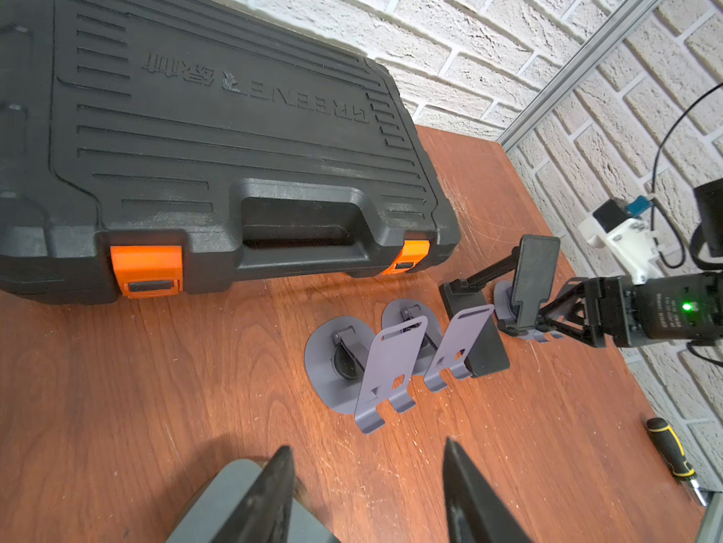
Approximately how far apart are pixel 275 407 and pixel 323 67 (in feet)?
1.114

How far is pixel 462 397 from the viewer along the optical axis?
13.07 inches

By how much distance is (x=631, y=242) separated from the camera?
1.115 ft

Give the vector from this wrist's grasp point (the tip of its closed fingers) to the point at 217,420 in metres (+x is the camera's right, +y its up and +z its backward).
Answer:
(-0.110, -0.050, -0.133)

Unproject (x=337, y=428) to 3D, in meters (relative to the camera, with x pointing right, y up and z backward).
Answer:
(-0.020, -0.127, -0.260)

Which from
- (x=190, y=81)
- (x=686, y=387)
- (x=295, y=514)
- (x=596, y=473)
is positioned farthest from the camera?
(x=686, y=387)

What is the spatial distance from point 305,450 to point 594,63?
2.545 ft

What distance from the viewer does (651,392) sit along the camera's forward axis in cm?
54.3

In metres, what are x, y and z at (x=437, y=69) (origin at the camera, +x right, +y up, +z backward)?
(0.128, 0.317, -0.517)

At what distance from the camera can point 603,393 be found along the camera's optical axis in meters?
0.461

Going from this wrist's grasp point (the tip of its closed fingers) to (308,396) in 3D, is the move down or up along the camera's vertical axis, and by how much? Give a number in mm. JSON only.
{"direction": "down", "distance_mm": 48}

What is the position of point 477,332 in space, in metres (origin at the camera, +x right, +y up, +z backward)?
(0.113, -0.056, -0.292)

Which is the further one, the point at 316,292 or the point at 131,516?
the point at 316,292

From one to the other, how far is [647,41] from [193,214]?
76.0 centimetres

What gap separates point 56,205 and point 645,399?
2.549 ft

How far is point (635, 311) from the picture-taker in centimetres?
31.5

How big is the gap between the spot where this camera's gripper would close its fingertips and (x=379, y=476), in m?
0.199

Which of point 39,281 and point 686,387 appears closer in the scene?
point 39,281

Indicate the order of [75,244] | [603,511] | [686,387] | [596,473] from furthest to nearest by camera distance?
[686,387] → [596,473] → [603,511] → [75,244]

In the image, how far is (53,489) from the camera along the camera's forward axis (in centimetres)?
17.8

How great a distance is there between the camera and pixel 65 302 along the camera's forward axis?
20.9 cm

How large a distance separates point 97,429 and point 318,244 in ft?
0.660

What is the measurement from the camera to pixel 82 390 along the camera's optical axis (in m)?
0.203

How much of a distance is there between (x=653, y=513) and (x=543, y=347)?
24.2 centimetres

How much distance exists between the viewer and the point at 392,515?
247mm

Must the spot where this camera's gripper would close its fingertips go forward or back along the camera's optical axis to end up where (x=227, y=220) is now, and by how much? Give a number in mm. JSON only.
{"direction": "forward", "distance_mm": 120}

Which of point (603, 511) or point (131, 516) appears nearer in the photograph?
point (131, 516)
